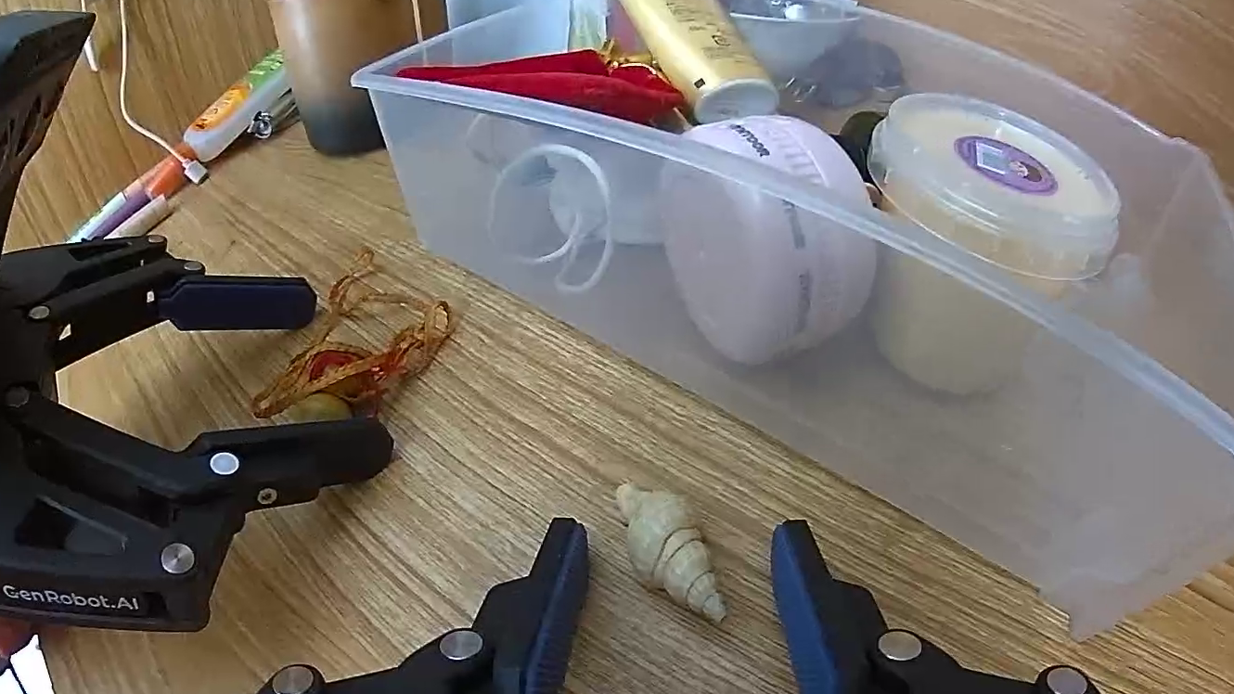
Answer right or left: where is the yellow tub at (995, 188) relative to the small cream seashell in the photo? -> right
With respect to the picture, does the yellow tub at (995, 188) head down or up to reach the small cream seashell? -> down
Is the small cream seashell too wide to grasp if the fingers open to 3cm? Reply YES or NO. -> NO
